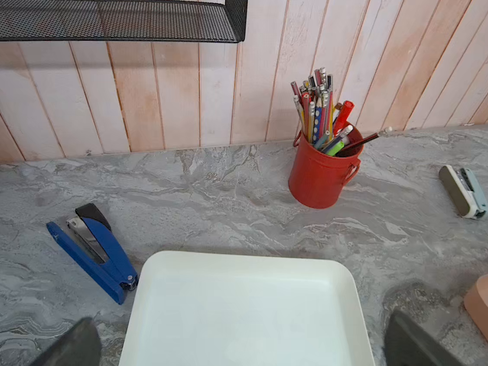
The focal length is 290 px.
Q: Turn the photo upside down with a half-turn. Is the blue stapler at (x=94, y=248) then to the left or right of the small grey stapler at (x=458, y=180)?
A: right
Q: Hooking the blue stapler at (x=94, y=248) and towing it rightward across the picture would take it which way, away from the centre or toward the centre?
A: toward the centre
